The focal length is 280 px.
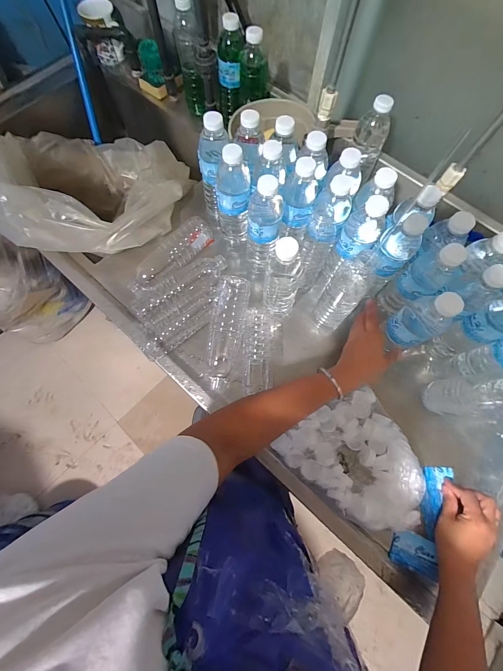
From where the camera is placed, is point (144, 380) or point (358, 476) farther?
point (144, 380)

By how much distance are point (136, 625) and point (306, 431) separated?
0.348 metres

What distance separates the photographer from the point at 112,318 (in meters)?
0.562

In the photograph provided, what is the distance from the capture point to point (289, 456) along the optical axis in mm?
465

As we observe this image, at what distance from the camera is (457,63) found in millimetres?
625

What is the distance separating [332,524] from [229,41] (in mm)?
941

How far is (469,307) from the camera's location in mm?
441

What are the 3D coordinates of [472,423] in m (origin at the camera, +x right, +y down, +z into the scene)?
(0.406, 0.161, 0.506)

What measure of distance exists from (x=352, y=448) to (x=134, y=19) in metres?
1.203

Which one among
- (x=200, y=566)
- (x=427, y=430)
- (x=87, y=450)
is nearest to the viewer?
(x=200, y=566)

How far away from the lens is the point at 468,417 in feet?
1.626

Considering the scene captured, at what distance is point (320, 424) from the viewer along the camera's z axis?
482 mm

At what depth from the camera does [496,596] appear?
1127 millimetres

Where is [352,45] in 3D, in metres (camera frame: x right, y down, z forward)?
(0.195, -0.559, 0.532)

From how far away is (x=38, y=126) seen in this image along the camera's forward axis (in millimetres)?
735

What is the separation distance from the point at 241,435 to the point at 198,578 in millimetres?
177

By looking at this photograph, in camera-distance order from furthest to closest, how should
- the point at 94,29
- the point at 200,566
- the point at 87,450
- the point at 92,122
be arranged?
1. the point at 87,450
2. the point at 92,122
3. the point at 94,29
4. the point at 200,566

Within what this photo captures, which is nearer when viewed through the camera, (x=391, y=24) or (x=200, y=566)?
(x=200, y=566)

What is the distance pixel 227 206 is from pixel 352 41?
40.4 centimetres

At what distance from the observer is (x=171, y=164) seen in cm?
70.3

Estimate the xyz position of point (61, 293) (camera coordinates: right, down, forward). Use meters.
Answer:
(-0.845, -0.185, 1.226)

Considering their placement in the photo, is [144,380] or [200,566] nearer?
[200,566]

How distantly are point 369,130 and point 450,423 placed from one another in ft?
1.815
